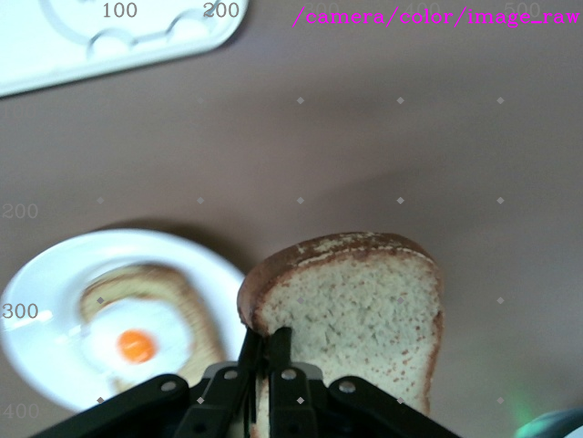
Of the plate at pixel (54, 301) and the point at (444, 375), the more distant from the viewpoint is the point at (444, 375).
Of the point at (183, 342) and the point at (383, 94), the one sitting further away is the point at (183, 342).
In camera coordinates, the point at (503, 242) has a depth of 13.3 inches.
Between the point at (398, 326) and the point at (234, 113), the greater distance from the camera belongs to the point at (234, 113).
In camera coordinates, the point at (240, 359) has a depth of 5.1 inches.
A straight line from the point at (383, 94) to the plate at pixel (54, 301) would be 12.8 inches long.
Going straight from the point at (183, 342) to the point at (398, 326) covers 8.7 inches.
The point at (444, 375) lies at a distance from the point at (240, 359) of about 14.5 inches.
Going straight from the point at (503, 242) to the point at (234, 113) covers 10.9 inches.
